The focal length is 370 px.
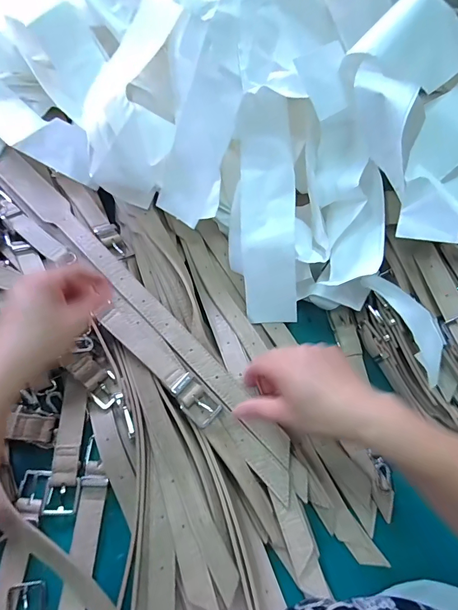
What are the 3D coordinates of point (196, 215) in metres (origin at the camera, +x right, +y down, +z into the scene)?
(-0.039, -0.107, 0.447)

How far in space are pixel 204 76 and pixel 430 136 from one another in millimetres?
237

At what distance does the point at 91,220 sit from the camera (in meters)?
0.48

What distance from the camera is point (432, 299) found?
1.352ft

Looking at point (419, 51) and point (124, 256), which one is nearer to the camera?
point (419, 51)

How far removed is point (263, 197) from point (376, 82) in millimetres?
147

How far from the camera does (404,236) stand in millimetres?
390

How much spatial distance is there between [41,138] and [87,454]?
397 millimetres

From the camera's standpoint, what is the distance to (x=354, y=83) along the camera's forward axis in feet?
1.16

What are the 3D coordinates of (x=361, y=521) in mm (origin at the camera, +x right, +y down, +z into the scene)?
(135, 221, 381)

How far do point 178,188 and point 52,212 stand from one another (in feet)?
0.57

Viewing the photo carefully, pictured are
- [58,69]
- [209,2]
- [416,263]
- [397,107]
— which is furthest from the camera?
[58,69]

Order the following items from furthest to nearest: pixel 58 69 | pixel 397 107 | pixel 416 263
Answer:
pixel 58 69 → pixel 416 263 → pixel 397 107

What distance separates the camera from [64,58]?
1.584 feet

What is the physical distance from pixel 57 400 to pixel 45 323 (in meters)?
0.16

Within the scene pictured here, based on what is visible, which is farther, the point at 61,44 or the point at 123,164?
the point at 61,44

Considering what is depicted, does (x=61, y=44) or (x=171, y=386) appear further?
(x=61, y=44)

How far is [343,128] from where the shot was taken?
1.325 ft

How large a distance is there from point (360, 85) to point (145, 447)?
0.41 metres

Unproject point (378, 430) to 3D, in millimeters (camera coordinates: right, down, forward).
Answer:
(118, 99, 295)

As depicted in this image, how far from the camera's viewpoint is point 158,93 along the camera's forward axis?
462 mm

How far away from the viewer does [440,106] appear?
1.233ft

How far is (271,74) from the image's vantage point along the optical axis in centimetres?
37.3
